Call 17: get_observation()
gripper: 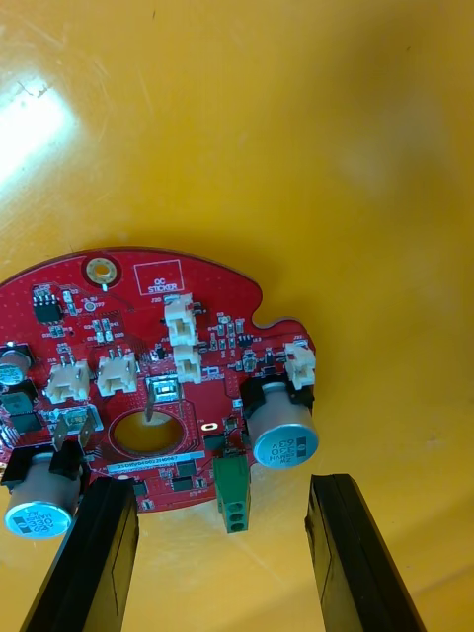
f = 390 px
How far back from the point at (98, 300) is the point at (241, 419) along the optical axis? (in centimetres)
2.5 cm
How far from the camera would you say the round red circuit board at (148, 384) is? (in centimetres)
9.7 cm
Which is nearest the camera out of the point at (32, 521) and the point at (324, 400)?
the point at (32, 521)
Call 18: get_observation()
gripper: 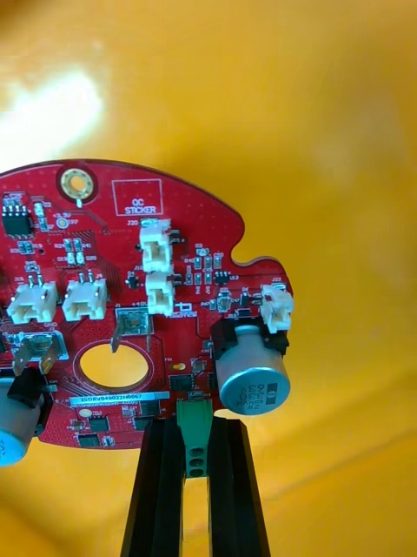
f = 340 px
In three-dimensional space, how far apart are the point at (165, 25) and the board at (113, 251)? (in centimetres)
8.3 cm
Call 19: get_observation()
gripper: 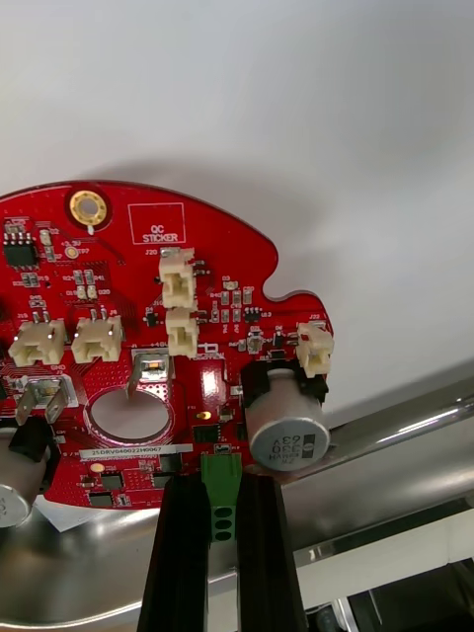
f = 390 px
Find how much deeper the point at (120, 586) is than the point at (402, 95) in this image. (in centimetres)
4.7 cm
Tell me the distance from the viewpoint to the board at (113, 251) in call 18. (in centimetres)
8.3 cm
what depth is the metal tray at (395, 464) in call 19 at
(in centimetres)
12.9 cm
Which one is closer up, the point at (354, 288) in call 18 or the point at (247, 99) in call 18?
the point at (247, 99) in call 18
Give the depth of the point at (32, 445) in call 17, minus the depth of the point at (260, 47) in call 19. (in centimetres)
2.6 cm
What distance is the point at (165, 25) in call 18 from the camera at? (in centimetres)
11.3 cm
